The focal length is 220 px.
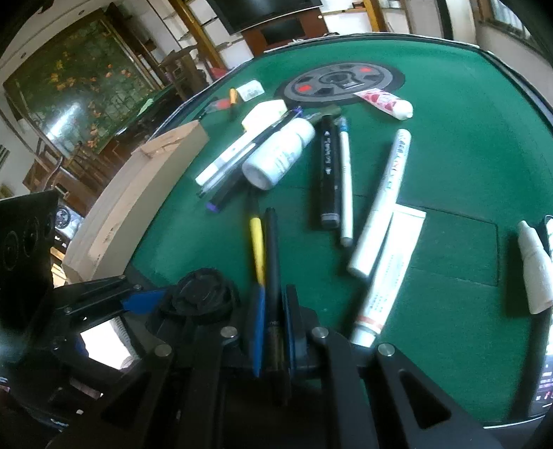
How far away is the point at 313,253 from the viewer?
0.490 feet

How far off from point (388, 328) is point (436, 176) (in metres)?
0.127

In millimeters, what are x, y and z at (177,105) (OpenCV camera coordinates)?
(-900, -1098, 1617)

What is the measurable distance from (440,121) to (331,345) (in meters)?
0.250

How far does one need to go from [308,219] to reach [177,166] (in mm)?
210

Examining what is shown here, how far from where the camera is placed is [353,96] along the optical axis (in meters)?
0.250

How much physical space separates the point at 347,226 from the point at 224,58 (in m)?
3.323

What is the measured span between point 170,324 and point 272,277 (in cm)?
7.5

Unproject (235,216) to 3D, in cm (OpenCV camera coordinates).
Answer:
(-3.8, -0.7, 19.9)

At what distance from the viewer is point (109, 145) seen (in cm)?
209.3

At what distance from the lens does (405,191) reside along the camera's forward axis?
0.146 m

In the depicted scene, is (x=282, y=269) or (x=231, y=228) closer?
(x=282, y=269)

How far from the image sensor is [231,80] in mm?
561

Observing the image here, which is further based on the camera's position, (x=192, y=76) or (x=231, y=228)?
(x=192, y=76)

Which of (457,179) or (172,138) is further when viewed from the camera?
(172,138)

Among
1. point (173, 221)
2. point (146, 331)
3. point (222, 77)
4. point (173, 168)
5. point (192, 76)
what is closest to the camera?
point (146, 331)

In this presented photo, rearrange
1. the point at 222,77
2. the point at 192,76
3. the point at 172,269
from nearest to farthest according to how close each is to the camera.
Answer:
1. the point at 172,269
2. the point at 222,77
3. the point at 192,76

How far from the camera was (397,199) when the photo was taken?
0.478 feet

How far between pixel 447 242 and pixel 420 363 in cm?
8.0

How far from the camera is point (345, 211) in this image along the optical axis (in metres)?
0.148

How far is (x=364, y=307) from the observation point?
0.345ft

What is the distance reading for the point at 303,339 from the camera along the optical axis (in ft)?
0.243

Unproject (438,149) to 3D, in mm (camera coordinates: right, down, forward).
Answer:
(151, -71, 153)
